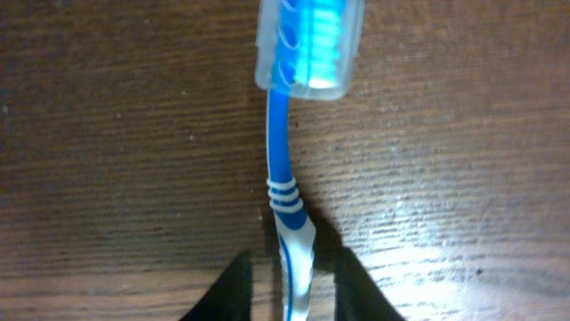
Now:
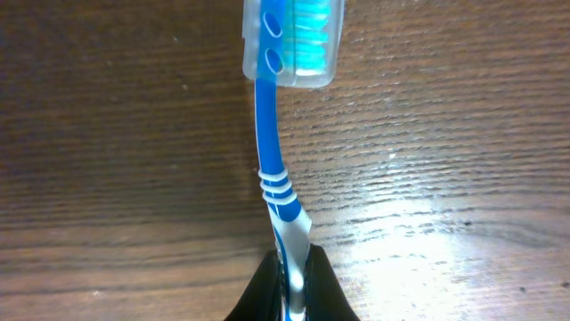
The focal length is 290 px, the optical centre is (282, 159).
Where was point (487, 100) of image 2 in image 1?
[493, 148]
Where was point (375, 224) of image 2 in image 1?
[382, 272]
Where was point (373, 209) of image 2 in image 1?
[381, 257]
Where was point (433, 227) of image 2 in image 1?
[443, 275]
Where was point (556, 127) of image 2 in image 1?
[565, 173]
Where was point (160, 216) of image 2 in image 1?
[163, 264]
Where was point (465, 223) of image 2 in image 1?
[476, 271]
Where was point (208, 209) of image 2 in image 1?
[212, 257]
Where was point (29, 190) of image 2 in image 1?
[31, 238]
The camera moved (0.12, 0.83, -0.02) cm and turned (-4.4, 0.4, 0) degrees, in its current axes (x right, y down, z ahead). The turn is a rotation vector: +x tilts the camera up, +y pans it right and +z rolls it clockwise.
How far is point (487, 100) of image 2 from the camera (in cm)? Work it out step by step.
In image 1: (493, 148)
Lens distortion: small
With the camera's turn undone = (493, 148) rotated by (4.4, -0.4, 0) degrees = (491, 126)
Disparity in y = 126 - 100 = 26 px
Pixels from centre = 126 - 159 = -33 px
Depth = (focal length * move down - pixels from centre * move ahead) / disparity = (290 * 0.83 - (-33) * (-0.02)) / 26 = (240.7 - 0.66) / 26 = 240.04 / 26 = 9.2 cm
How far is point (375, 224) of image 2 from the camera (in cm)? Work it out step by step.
In image 1: (382, 272)
Lens distortion: small
With the camera's turn undone = (382, 272) rotated by (4.4, -0.4, 0) degrees = (377, 247)
Disparity in y = 247 - 224 = 23 px
Pixels from centre = 247 - 159 = 88 px
Depth = (focal length * move down - pixels from centre * move ahead) / disparity = (290 * 0.83 - 88 * (-0.02)) / 23 = (240.7 - (-1.76)) / 23 = 242.46 / 23 = 10.5 cm
